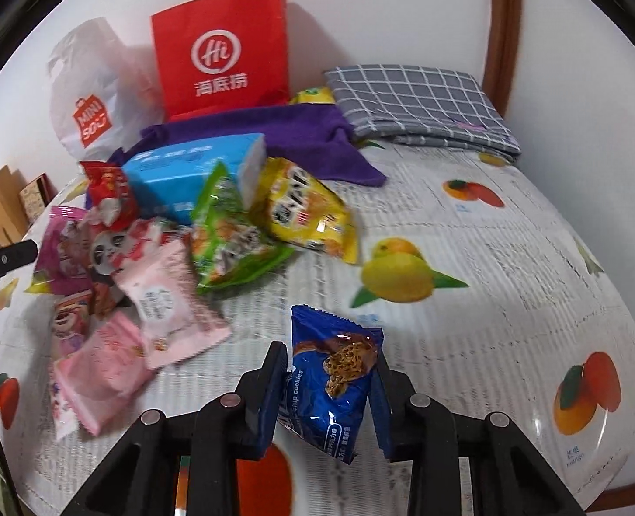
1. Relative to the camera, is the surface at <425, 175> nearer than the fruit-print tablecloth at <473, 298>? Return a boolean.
False
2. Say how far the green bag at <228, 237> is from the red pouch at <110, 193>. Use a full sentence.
distance from the green bag at <228, 237> to the red pouch at <110, 193> is roughly 0.108 metres
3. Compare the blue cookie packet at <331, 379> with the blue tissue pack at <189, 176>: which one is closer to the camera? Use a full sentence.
Between the blue cookie packet at <331, 379> and the blue tissue pack at <189, 176>, the one that comes first in depth is the blue cookie packet.
